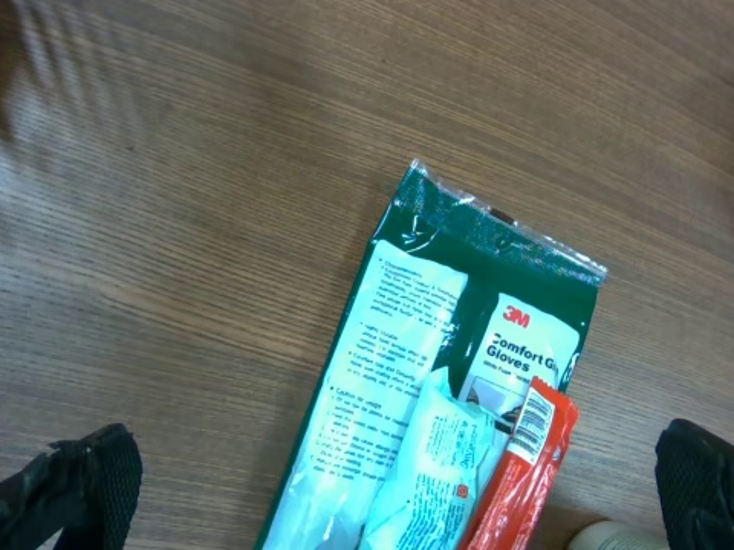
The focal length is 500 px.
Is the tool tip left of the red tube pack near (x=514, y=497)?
yes

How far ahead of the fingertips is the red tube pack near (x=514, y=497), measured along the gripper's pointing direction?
81 millimeters

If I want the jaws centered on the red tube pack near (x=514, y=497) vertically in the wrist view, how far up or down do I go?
110 millimeters down

